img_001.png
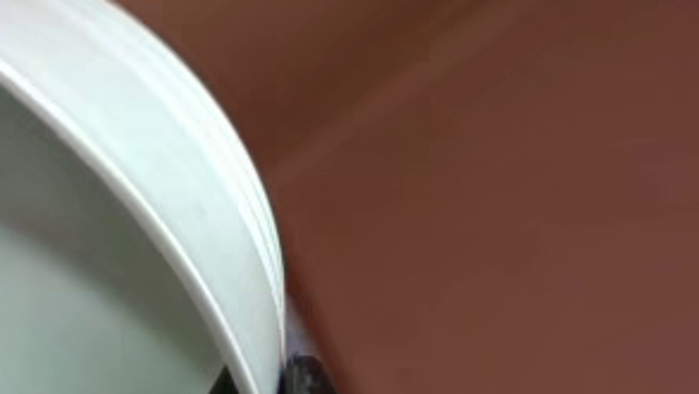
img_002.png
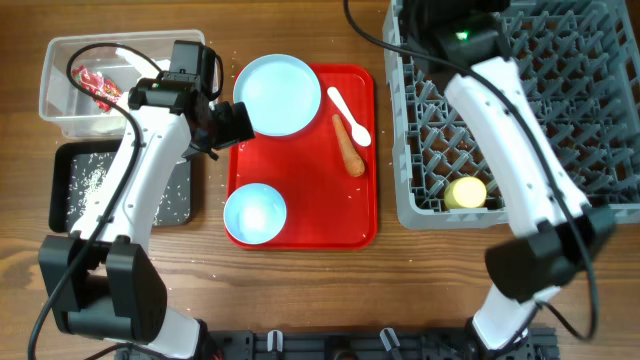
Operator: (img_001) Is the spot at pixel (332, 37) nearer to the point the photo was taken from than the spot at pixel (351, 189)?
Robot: yes
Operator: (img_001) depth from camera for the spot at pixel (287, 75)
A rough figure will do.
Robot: 579 millimetres
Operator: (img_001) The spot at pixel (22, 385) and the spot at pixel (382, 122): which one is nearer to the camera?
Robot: the spot at pixel (22, 385)
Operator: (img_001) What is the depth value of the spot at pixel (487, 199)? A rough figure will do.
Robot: 614 millimetres
